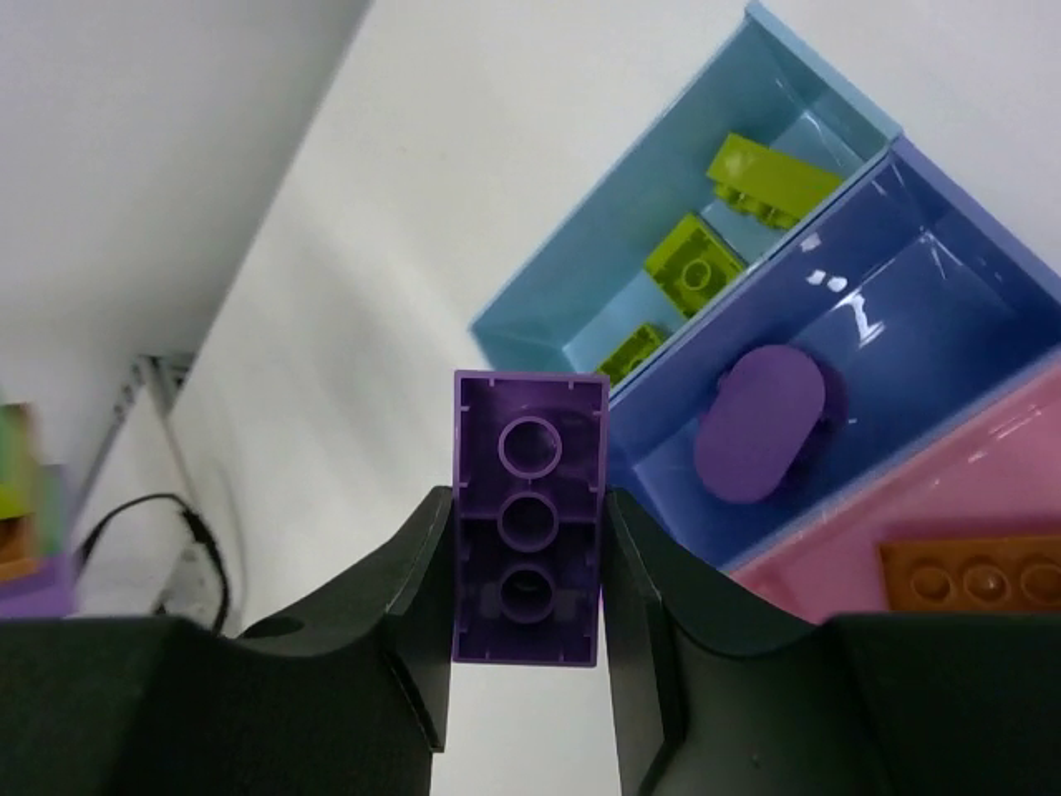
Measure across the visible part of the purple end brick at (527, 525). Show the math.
Physical size ≈ 6.1 cm
Edges: (524, 662), (532, 373)
Apparent size = sqrt((532 - 524)^2 + (662 - 373)^2) = 289 px
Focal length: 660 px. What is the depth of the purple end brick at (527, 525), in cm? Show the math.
Distance from the camera = focal length * physical size / apparent size = 660 * 6.1 / 289 = 13.9 cm
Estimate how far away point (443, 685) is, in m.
0.114
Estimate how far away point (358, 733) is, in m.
0.061
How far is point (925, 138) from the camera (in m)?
0.251
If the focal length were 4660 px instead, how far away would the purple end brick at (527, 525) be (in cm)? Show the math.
Distance from the camera = focal length * physical size / apparent size = 4660 * 6.1 / 289 = 98.4 cm
